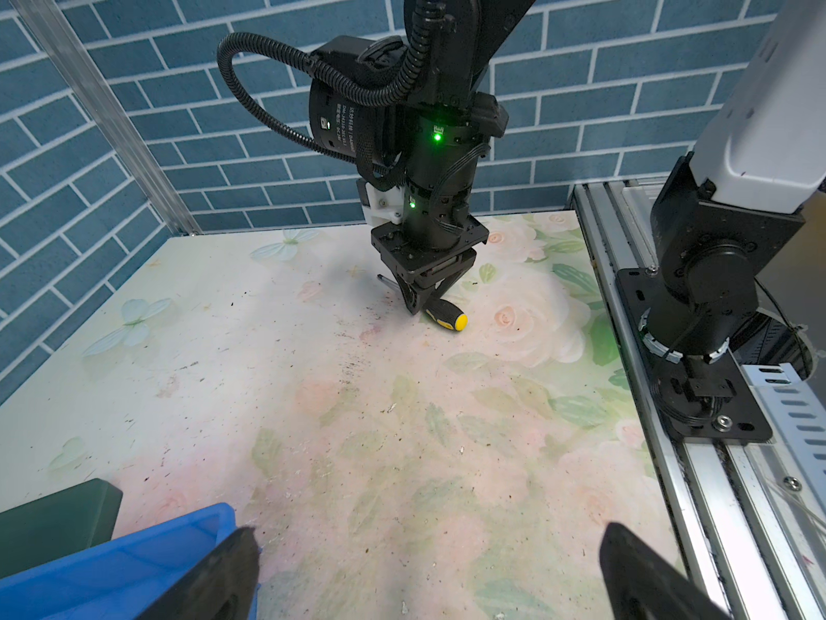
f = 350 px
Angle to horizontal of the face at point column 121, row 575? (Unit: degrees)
84°

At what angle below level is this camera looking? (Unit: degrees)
43°

